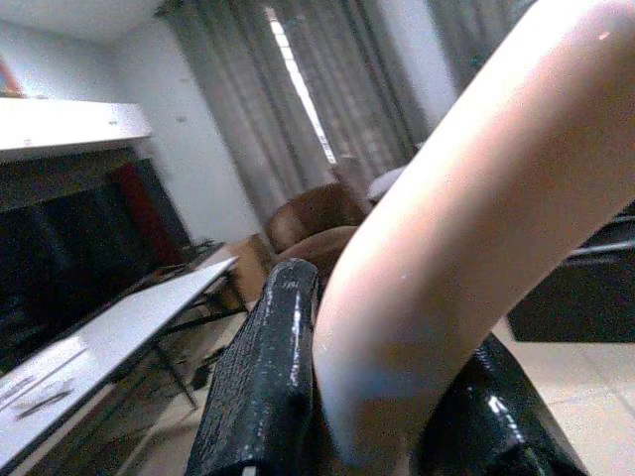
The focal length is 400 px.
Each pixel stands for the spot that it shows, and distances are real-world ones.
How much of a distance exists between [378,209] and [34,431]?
1.02 meters

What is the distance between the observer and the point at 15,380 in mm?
1075

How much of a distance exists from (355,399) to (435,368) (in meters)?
0.01

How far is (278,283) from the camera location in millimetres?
78

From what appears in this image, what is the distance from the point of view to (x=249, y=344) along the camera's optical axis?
63 millimetres

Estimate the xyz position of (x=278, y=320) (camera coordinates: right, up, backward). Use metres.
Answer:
(-0.006, -0.014, -0.066)

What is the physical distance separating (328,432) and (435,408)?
0.02m

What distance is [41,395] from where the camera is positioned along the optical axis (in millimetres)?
960

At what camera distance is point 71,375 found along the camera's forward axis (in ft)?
3.35

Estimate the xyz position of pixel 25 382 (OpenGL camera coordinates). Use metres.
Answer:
(-0.774, -0.397, -1.067)

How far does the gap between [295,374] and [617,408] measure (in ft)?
4.02

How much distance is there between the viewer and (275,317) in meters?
0.07

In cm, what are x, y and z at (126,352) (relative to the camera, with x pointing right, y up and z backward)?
(-47.7, -30.1, -100.9)

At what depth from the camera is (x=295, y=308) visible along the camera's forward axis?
0.228 feet

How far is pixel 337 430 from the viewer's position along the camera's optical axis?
2.36 inches

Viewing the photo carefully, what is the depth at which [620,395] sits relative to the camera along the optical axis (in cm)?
98.2
